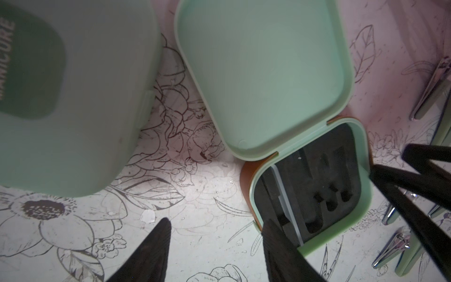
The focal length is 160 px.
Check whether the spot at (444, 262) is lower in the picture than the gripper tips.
Yes.

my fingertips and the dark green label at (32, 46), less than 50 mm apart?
No.

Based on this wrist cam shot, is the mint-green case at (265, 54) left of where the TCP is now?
No.

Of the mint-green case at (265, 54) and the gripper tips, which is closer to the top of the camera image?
The mint-green case at (265, 54).

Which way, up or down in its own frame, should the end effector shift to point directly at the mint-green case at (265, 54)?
Up.

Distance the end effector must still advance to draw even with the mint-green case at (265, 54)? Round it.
6 cm.

